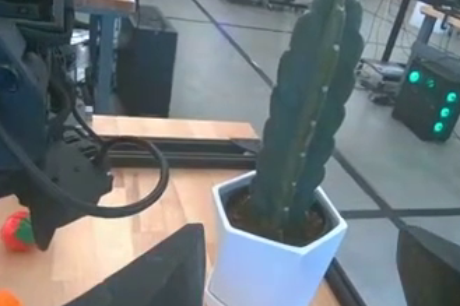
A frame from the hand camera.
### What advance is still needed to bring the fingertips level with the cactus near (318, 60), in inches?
Around 11.4 in

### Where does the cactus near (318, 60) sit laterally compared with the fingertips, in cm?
4.5 cm to the right

